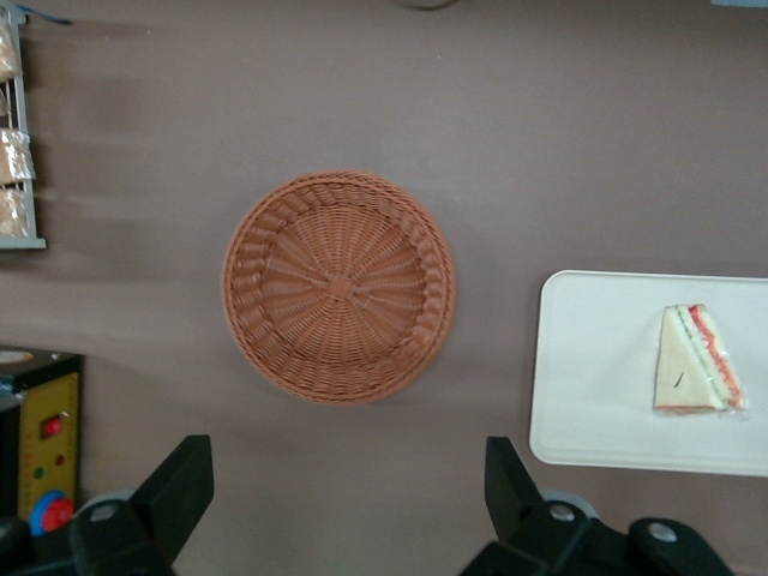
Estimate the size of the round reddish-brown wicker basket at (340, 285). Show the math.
Real size ~ 28.8 cm
Edges: (223, 287), (454, 287)
Size in the image = 454 - 223 = 231 px
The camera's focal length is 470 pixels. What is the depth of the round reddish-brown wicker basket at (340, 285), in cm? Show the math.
Depth = focal length * real size / size in the image = 470 * 28.8 / 231 = 58.6 cm
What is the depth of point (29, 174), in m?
0.602
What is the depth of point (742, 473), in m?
0.627
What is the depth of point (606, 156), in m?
0.597
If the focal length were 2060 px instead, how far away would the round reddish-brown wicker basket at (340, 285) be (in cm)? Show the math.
Depth = focal length * real size / size in the image = 2060 * 28.8 / 231 = 256.8 cm
